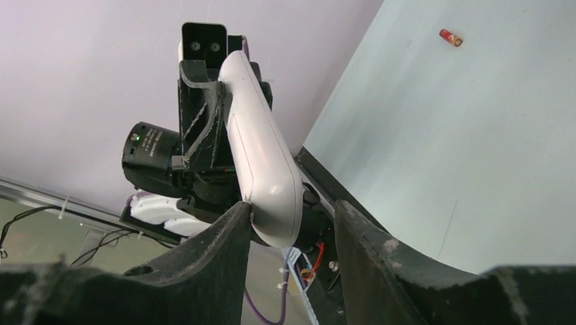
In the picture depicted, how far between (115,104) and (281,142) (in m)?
0.60

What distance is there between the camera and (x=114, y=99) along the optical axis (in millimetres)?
649

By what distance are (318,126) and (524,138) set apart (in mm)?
436

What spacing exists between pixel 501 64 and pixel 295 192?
320 millimetres

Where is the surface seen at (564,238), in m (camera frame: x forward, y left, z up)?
(0.230, -0.197, -0.055)

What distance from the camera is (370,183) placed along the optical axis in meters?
0.46

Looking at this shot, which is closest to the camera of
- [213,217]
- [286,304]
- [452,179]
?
[452,179]

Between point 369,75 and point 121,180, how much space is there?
1.767ft

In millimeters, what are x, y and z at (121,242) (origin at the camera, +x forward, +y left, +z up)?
(716, 359, -174)

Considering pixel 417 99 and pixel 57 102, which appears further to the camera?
pixel 57 102

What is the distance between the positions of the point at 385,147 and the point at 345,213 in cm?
35.5

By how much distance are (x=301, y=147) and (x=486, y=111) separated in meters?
0.48

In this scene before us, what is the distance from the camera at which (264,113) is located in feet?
0.56

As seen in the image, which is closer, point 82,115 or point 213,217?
point 213,217

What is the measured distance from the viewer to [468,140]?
34.0cm

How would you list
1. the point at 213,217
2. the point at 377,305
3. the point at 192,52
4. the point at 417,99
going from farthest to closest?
the point at 417,99
the point at 213,217
the point at 192,52
the point at 377,305

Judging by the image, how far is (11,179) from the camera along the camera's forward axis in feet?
2.12

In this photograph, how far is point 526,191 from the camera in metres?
0.27

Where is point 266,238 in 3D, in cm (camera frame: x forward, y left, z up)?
(15.0, 1.0, -3.4)

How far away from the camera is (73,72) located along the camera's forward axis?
2.019 feet

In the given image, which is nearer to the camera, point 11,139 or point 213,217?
point 213,217

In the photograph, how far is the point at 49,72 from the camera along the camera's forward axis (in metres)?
0.60

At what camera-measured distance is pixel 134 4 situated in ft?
2.00
